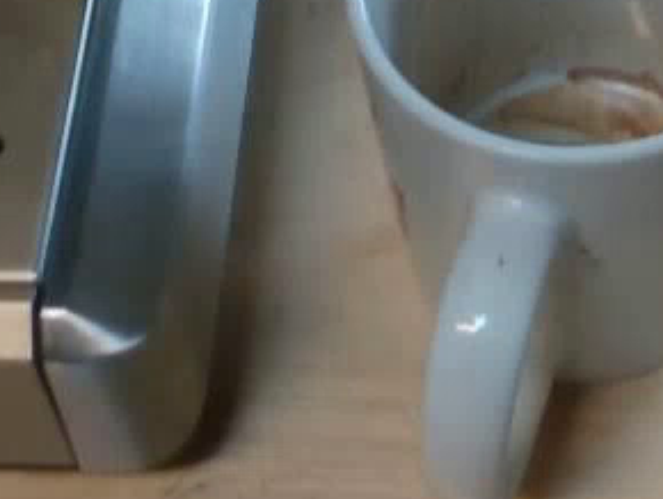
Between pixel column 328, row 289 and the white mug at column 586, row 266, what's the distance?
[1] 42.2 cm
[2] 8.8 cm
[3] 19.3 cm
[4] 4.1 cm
2
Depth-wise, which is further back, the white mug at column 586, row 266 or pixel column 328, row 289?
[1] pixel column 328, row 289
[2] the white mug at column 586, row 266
1
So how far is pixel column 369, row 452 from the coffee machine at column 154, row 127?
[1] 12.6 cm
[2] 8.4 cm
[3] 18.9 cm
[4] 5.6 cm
2
